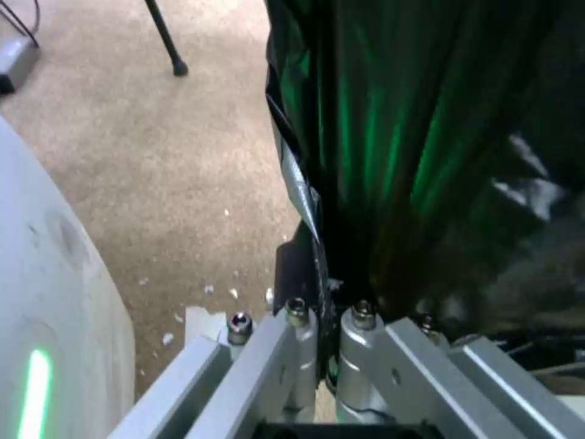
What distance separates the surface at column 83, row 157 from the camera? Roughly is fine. About 535 mm
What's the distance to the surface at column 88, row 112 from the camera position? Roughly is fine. About 605 mm
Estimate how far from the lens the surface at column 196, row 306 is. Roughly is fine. About 403 mm
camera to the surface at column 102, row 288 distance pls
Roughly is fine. About 252 mm
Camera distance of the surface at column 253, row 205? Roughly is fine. About 517 mm
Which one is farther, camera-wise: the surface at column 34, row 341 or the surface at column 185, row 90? The surface at column 185, row 90
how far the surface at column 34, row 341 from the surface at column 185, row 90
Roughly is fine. About 596 mm
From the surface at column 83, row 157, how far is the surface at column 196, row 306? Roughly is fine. About 331 mm
